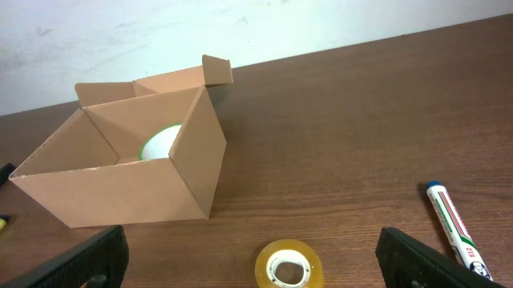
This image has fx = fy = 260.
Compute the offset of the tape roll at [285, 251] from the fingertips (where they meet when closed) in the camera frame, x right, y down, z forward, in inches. (1.1, 2.4, 5.2)
